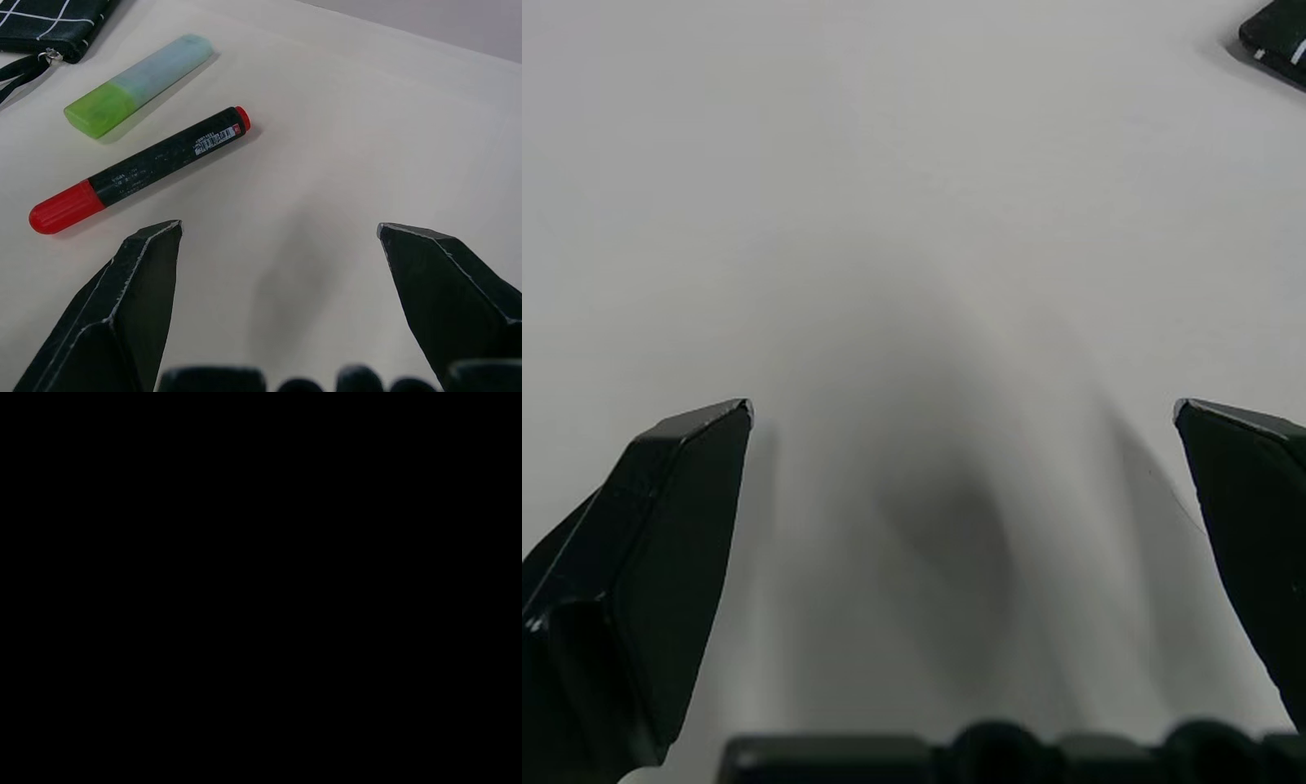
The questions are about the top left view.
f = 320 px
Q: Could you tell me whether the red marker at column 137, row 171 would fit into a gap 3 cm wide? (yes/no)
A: Yes.
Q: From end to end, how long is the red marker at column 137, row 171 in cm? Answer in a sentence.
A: Taking its longest dimension, the red marker at column 137, row 171 measures about 13.5 cm.
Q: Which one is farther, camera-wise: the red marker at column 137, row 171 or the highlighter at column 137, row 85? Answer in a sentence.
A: Depth comparison of the red marker at column 137, row 171 and the highlighter at column 137, row 85: the farther is the highlighter.
